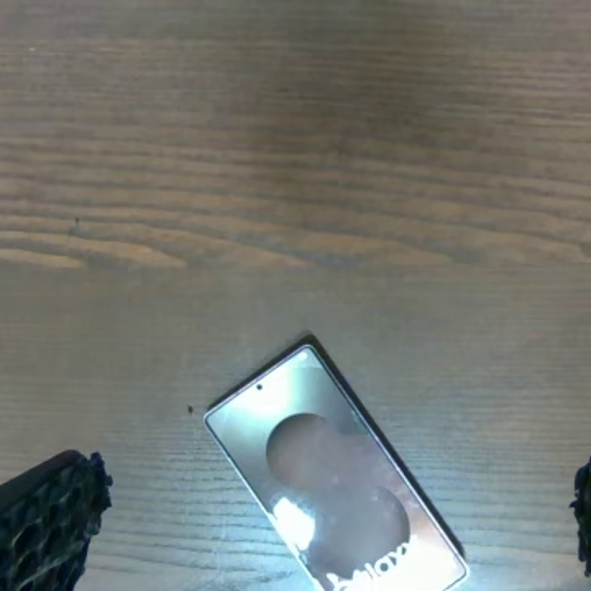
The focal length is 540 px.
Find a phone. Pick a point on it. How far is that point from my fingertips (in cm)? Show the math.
Where the fingertips would meet: at (337, 484), depth ≈ 9.5 cm
Phone: at (314, 460), depth ≈ 30.6 cm
Ahead = object depth − fingertip depth = 30.6 − 9.5 = 21.1 cm
Right of the fingertips ≈ -1.5 cm
Down from the fingertips ≈ 6.1 cm
Straight-line distance = √(ahead² + right² + down²) = √(21.1² + (-1.5)² + 6.1²) = 22.0 cm
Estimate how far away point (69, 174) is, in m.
0.320
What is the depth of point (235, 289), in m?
0.318
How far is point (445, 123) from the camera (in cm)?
32.7
